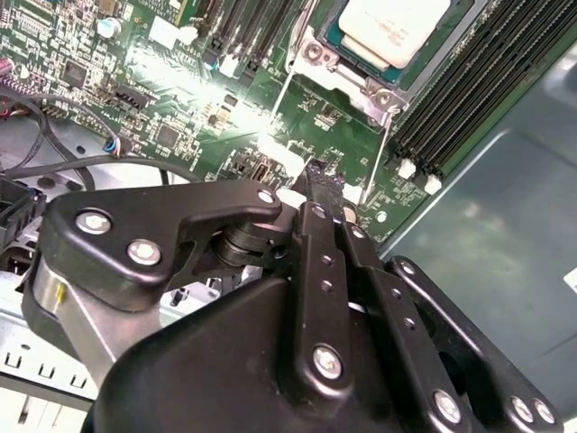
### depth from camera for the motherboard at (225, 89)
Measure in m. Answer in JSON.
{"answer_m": 0.201}

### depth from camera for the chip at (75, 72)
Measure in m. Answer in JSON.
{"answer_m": 0.197}

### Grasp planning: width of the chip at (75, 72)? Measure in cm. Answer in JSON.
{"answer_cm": 1.2}

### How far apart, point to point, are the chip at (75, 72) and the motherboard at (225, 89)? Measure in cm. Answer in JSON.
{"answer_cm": 8.4}

